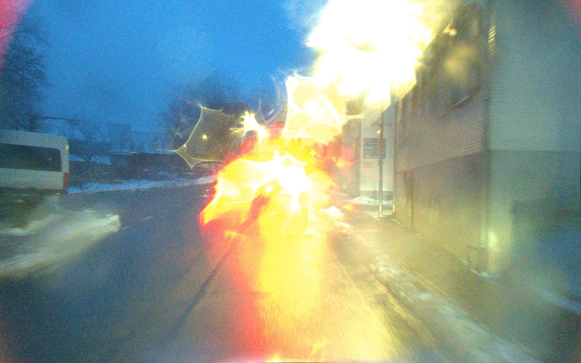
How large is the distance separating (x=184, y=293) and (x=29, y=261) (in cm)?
336

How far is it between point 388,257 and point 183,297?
395 cm

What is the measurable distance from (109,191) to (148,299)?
32650 mm

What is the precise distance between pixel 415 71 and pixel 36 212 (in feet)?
33.3

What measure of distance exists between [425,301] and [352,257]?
3668mm

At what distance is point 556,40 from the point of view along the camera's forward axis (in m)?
7.42

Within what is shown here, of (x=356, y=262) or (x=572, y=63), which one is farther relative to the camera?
(x=356, y=262)

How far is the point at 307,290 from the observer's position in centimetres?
700

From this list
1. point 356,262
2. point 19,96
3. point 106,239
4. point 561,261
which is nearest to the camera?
point 561,261

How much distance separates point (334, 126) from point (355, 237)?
3832 centimetres

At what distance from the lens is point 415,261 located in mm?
8436

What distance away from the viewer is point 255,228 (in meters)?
14.4

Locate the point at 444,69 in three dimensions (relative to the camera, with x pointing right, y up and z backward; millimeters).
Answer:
(3322, 2315, -10909)

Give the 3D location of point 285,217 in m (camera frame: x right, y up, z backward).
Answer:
(-0.34, -1.33, -17.35)

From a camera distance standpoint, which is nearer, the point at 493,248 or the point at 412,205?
the point at 493,248

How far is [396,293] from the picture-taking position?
6825 millimetres

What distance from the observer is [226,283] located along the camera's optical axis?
7129 millimetres

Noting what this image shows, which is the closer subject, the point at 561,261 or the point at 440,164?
the point at 561,261

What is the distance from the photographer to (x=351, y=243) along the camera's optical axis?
445 inches

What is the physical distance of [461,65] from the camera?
9307 mm

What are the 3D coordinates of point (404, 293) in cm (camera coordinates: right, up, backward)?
(147, -148, -658)

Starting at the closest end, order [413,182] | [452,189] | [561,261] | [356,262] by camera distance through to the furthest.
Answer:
[561,261] → [356,262] → [452,189] → [413,182]

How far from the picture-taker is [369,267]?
27.9 feet
